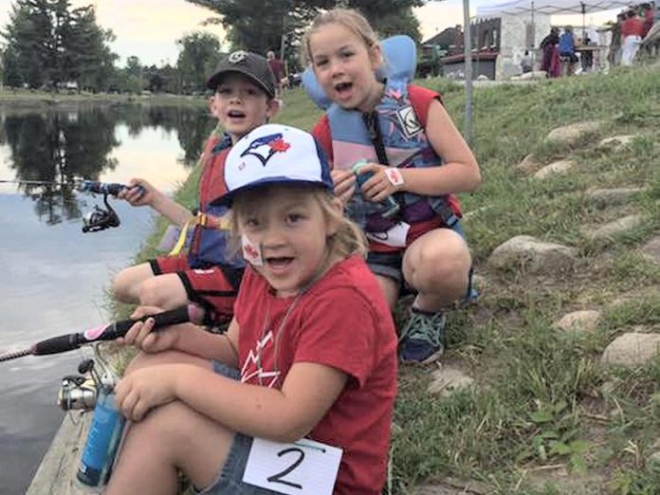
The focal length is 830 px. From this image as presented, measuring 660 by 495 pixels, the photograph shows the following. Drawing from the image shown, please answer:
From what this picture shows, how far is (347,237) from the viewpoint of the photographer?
2.14 metres

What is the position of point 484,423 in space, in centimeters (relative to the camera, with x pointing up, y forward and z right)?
(-57, 268, 50)

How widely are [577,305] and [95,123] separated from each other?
35823 millimetres

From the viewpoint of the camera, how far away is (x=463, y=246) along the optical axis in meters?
3.19

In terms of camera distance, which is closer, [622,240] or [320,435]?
[320,435]

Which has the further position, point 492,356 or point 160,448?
point 492,356

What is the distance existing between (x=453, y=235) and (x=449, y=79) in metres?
11.2

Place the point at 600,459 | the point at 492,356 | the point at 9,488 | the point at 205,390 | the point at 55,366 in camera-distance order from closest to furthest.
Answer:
1. the point at 205,390
2. the point at 600,459
3. the point at 492,356
4. the point at 9,488
5. the point at 55,366

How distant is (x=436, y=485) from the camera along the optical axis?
2516 millimetres

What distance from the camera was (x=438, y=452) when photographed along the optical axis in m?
2.61

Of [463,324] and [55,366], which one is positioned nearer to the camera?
[463,324]

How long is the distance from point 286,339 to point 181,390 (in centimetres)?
29

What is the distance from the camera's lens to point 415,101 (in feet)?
11.0

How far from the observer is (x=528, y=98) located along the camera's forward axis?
8438 millimetres

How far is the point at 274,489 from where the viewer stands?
1995 millimetres

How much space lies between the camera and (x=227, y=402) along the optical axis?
77.9 inches

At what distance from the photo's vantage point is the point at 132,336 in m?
2.43

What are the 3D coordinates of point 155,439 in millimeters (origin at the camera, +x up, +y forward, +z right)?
(-470, 2021, -428)

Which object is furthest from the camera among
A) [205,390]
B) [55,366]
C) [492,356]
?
[55,366]

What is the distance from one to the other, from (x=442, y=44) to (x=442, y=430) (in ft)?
197

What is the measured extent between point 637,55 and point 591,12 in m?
10.7

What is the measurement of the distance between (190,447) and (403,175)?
1.57 metres

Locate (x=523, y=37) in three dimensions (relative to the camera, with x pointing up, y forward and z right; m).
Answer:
(7.61, 29.91, 7.02)
